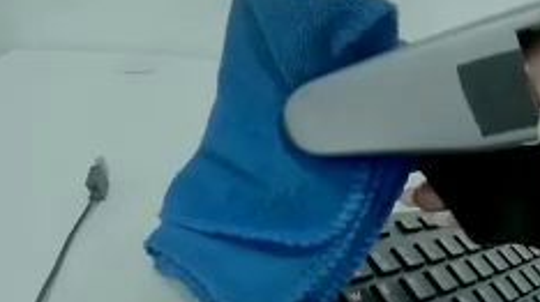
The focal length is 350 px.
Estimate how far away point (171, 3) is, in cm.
48.0
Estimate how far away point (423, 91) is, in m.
0.082
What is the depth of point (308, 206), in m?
0.120
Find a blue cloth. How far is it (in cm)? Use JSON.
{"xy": [268, 227], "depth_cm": 12.9}
